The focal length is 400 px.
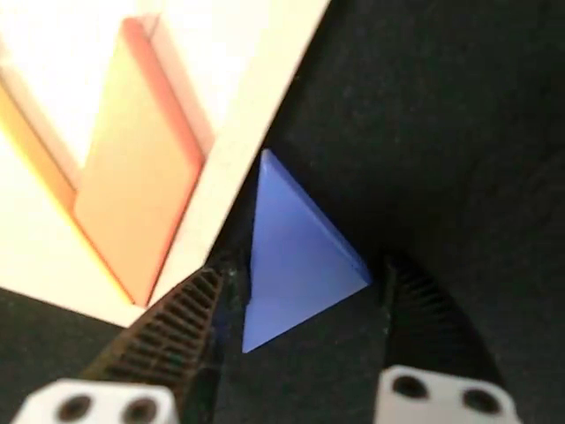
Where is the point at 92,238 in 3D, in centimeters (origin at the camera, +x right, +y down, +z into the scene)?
(-4.9, 0.9, 10.6)

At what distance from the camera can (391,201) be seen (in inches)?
4.13

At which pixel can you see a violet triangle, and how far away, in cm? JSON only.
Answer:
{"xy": [296, 256], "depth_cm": 11.4}

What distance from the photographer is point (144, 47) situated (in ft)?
0.274

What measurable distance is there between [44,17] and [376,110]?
75mm

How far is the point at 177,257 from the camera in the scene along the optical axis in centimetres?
11.2

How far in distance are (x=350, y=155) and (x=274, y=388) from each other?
9.3 cm

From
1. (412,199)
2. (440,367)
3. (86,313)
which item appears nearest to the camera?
(440,367)

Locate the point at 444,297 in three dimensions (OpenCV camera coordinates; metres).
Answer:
(0.042, 0.023, 0.102)

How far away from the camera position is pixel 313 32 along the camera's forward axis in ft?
0.283

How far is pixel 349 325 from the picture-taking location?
0.424 feet

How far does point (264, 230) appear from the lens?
0.111 m

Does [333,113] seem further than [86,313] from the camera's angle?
No

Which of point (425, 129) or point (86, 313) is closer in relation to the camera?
point (425, 129)

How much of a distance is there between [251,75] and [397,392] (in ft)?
0.230

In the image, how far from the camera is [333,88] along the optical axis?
0.299 feet

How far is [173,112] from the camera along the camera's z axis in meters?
0.089

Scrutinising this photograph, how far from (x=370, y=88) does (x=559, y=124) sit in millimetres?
44
